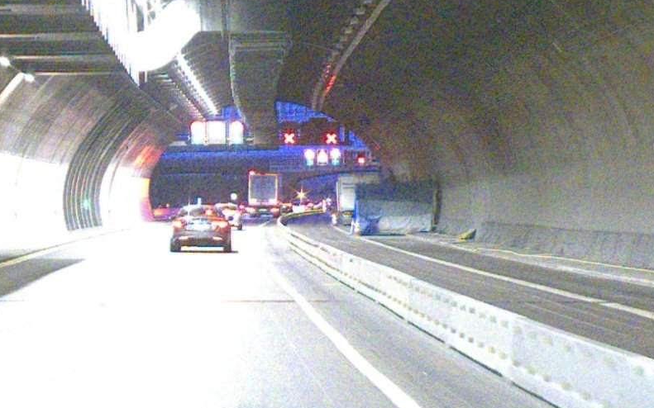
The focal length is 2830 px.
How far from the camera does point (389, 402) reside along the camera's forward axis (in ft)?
69.9

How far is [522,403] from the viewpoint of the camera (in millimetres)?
21376

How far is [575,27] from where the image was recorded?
220 feet

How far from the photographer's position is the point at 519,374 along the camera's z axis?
25150 millimetres

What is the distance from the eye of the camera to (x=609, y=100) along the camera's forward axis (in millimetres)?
71120

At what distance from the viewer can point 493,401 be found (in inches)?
852

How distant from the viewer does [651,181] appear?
6765 centimetres

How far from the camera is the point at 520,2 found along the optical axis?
2754 inches
